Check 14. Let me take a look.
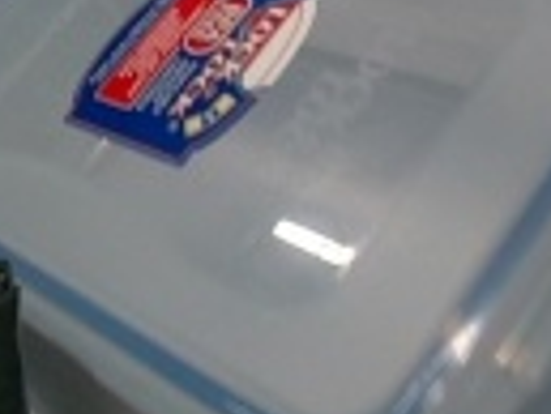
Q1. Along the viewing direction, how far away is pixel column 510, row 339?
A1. 14.3 centimeters

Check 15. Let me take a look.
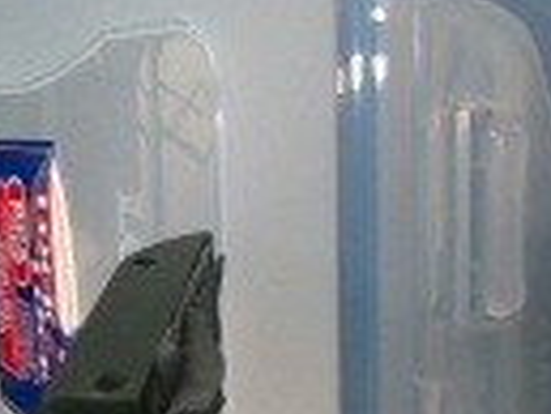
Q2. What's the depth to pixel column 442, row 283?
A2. 8.2 centimeters

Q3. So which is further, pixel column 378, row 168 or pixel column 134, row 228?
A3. pixel column 134, row 228

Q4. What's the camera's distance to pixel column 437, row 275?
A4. 8.2 centimeters

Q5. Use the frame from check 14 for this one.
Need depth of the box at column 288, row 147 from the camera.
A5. 17.7 centimeters

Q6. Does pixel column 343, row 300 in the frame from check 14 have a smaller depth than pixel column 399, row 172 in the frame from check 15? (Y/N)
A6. N

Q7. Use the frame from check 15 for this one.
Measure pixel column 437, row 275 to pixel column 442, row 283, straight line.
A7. 0.1 centimeters

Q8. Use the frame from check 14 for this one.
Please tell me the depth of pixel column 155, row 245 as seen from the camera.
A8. 17.8 centimeters

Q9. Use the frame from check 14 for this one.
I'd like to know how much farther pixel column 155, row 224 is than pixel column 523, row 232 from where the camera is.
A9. 3.6 centimeters

